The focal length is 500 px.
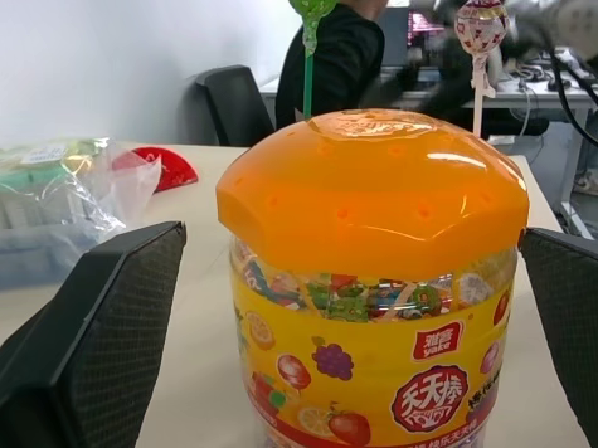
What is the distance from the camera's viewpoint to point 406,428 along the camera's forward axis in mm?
177

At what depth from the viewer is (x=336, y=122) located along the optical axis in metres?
0.189

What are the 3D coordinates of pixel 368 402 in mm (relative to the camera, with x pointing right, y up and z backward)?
(24, -61, -171)

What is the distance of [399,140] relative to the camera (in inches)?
6.58

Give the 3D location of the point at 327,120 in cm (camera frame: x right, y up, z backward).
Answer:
(1.1, 4.1, -19.5)

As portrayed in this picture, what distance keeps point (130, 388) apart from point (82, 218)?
401mm

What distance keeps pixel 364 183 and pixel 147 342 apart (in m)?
0.090

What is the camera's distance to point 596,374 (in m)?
0.073

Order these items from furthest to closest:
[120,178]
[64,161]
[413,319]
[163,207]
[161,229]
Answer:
[163,207], [120,178], [64,161], [413,319], [161,229]

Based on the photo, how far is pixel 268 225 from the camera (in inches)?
6.22

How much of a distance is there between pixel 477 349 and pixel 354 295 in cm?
5.3

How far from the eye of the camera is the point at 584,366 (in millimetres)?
76

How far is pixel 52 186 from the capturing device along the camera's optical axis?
423mm

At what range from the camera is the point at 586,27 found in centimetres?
39.6

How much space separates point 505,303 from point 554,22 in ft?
1.096

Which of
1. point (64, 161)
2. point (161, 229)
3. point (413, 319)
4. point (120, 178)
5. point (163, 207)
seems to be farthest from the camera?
point (163, 207)

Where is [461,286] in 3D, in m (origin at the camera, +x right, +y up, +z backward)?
(0.052, -0.020, -0.158)

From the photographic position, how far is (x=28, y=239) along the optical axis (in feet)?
1.421

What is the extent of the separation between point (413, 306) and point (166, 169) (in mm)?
580

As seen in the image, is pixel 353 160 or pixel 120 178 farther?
pixel 120 178

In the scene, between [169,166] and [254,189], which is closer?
[254,189]

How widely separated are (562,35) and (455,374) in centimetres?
36.1

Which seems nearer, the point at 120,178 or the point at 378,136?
the point at 378,136
